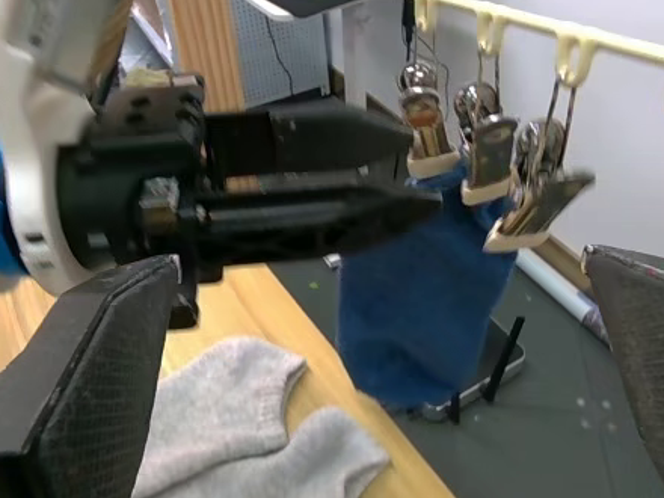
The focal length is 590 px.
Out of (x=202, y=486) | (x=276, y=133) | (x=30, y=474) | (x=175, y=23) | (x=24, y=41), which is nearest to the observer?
(x=30, y=474)

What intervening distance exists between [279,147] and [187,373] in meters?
0.230

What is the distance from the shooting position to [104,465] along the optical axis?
0.074m

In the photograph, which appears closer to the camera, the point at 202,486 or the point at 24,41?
the point at 24,41

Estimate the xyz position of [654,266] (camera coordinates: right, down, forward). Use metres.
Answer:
(0.049, 0.003, 0.089)

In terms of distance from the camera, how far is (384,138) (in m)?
0.211

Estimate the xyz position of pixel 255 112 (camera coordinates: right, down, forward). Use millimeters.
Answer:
(-26, -47, 202)

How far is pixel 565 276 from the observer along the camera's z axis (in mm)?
1299

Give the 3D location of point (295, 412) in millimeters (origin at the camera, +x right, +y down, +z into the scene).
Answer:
(-23, 101, 374)

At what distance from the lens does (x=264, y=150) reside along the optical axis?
20.8cm

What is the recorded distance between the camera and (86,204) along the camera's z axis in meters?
0.166

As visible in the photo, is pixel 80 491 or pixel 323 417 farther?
pixel 323 417

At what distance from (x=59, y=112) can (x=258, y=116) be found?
0.216ft

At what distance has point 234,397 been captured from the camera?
14.75 inches

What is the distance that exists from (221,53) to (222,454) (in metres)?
0.306

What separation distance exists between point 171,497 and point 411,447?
0.139 meters

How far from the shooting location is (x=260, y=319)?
432 millimetres

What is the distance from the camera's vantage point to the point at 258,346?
405mm

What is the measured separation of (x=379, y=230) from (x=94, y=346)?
0.379 feet

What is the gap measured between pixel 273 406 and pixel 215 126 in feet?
0.713

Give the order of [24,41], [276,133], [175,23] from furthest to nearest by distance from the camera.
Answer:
[175,23] → [276,133] → [24,41]

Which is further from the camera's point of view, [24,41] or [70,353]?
[24,41]

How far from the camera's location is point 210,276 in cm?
18.5
